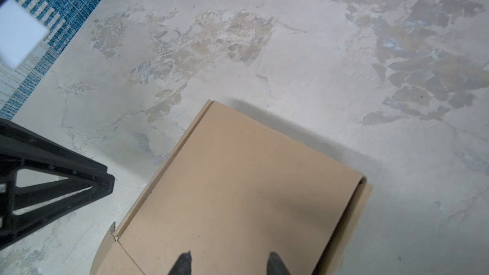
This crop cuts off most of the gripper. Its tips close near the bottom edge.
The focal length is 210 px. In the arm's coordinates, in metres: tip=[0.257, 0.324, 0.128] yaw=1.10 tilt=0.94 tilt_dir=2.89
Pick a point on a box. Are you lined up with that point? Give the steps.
Box: pixel (244, 195)
Going straight down, the gripper lands at: (252, 262)
Offset right in the image ~ -0.004 m
Offset up in the image ~ 0.045 m
Image right, in the arm's axes = (cos(yaw), sin(yaw)) = (cos(1.10), sin(1.10)) = (0.454, 0.891)
Image up, in the arm's axes = (-sin(yaw), cos(yaw)) = (-0.891, 0.454)
Move = offset right * image right + offset up * image up = -0.004 * (0.454, 0.891) + 0.045 * (-0.891, 0.454) = (-0.042, 0.017) m
Goal = tip + move = (0.257, 0.324) + (-0.042, 0.017) = (0.215, 0.341) m
Length of the move = sqrt((-0.042)**2 + 0.017**2) = 0.045 m
Lined up (within 0.02 m)? 0.045 >= 0.02, so no
